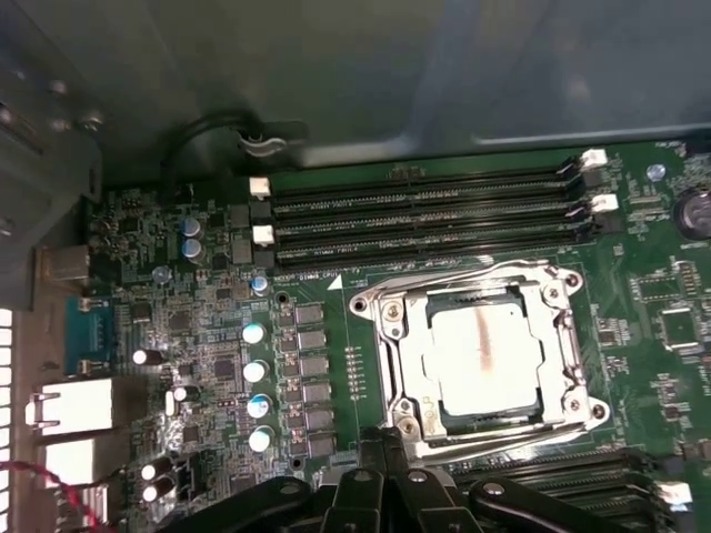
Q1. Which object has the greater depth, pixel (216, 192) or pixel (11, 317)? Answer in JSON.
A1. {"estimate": "pixel (216, 192)"}

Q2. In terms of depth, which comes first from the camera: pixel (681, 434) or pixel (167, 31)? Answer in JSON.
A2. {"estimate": "pixel (167, 31)"}

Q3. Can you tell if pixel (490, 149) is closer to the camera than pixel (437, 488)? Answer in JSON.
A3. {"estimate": false}

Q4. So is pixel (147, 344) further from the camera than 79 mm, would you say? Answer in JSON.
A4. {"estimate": true}

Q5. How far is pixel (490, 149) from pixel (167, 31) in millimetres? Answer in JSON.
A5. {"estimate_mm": 141}

